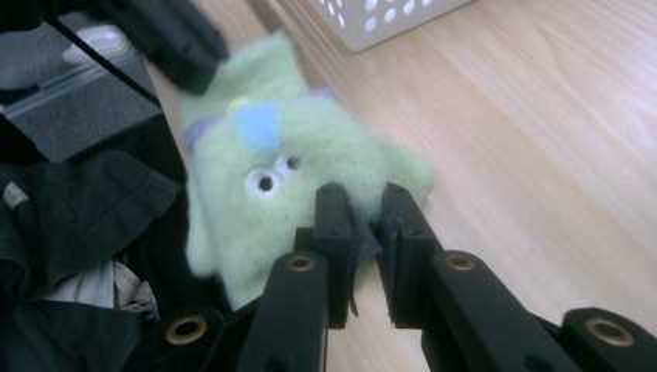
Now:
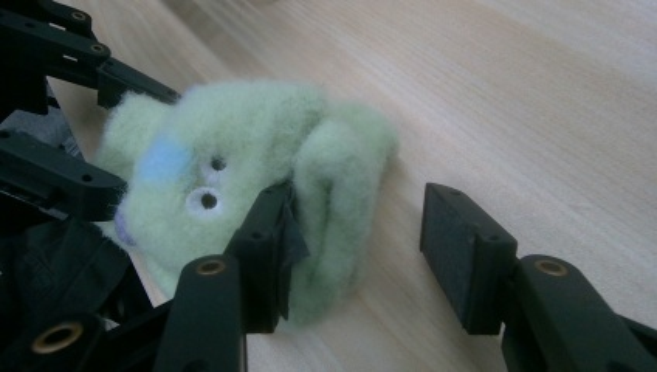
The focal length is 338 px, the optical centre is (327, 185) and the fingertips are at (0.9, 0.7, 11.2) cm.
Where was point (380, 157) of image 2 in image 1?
[423, 191]
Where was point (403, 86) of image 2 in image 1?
[440, 146]
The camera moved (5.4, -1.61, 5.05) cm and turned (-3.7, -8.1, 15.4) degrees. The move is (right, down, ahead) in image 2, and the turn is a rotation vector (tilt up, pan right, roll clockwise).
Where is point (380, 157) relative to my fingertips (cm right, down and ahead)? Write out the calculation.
In image 1: (423, 191)
Lens distortion: small
With the camera's turn undone = (423, 191) rotated by (3.7, 8.1, -15.4) degrees = (472, 135)
Disparity in x = 472 − 380 = 92 px
Pixels from centre = 472 − 327 = 145 px
Depth = (focal length × move right − pixels from centre × move ahead) / disparity = (338 × 5.4 − 145 × 5.05) / 92 = (1825.2 − 732.25) / 92 = 1092.95 / 92 = 11.9 cm
Right of the camera = (x − centre x) × depth / focal length = (380 − 327) × 11.9 / 338 = 1.9 cm
Down from the camera = (y − centre y) × depth / focal length = (157 − 185) × 11.9 / 338 = -1.0 cm
Offset = (right, down, depth) − fingertips = (1.9, -1.0, 11.9) − (0.9, 0.7, 11.2) = (1.0, -1.7, 0.7) cm
Between the fingers? maybe
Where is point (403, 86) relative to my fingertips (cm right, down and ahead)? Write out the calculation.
In image 1: (440, 146)
Lens distortion: small
With the camera's turn undone = (440, 146) rotated by (3.7, 8.1, -15.4) degrees = (479, 84)
Disparity in x = 479 − 403 = 76 px
Pixels from centre = 479 − 327 = 152 px
Depth = (focal length × move right − pixels from centre × move ahead) / disparity = (338 × 5.4 − 152 × 5.05) / 76 = (1825.2 − 767.6) / 76 = 1057.6 / 76 = 13.9 cm
Right of the camera = (x − centre x) × depth / focal length = (403 − 327) × 13.9 / 338 = 3.1 cm
Down from the camera = (y − centre y) × depth / focal length = (86 − 185) × 13.9 / 338 = -4.1 cm
Offset = (right, down, depth) − fingertips = (3.1, -4.1, 13.9) − (0.9, 0.7, 11.2) = (2.2, -4.8, 2.7) cm
Between the fingers? no
